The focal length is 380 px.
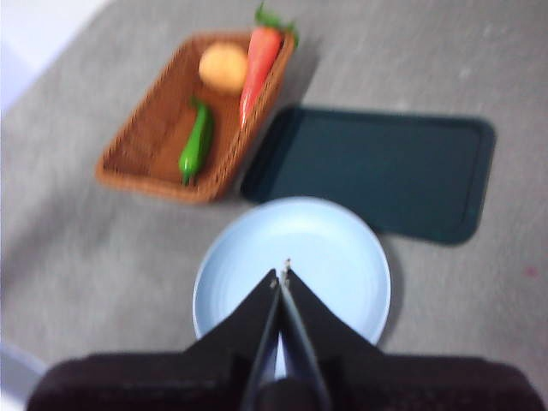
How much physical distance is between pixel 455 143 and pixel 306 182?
16.9cm

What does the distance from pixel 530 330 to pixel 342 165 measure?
0.799 ft

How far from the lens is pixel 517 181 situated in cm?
38.9

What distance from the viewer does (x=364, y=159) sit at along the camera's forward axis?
453 mm

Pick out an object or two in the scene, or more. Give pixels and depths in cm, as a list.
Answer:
- flat dark tray (378, 171): 43.9 cm

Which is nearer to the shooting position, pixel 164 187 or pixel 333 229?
pixel 333 229

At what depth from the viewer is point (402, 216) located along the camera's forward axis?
403mm

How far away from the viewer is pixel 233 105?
22.27 inches

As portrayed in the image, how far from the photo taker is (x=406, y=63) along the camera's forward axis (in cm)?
51.8

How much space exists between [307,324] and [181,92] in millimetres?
551

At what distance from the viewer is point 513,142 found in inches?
16.20

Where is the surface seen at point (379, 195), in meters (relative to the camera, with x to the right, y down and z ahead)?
(0.108, -0.009, 0.423)

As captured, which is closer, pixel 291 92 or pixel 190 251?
pixel 190 251

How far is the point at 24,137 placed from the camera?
0.709 meters

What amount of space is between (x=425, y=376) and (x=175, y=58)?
1.958 feet

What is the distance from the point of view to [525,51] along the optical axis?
46.8 cm

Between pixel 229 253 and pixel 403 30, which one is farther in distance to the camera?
pixel 403 30

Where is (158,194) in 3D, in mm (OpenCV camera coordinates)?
(-144, -11, 455)
